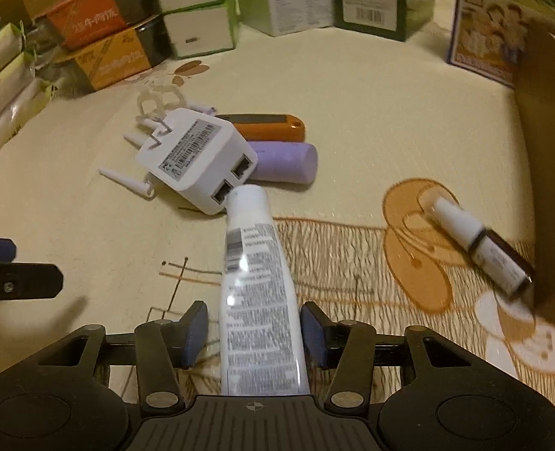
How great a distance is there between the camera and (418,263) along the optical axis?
18.1cm

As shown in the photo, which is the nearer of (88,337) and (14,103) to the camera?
(88,337)

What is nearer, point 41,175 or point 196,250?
point 196,250

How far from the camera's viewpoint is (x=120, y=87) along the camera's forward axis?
0.400 meters

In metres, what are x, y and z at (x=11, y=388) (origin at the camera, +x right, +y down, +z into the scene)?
(-0.057, 0.035, 0.043)

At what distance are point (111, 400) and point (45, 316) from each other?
0.600 feet

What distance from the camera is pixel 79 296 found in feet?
0.602

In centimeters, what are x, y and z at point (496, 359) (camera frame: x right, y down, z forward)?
(12.5, 7.3, 13.5)

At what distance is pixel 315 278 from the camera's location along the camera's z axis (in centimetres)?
18.1

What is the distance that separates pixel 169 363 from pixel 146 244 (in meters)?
0.153

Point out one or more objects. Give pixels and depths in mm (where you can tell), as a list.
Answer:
- repeater [196, 158]: 194 mm
- brown box [551, 177]
- white tube [257, 300]: 125 mm

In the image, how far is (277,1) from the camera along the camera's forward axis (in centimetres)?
40.2

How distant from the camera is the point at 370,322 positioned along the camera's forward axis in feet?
0.528

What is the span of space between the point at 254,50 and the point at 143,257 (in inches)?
14.10

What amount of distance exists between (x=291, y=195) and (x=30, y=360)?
0.191 m

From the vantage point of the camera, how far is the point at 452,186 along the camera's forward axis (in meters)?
0.218

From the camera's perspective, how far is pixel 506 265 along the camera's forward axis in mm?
152
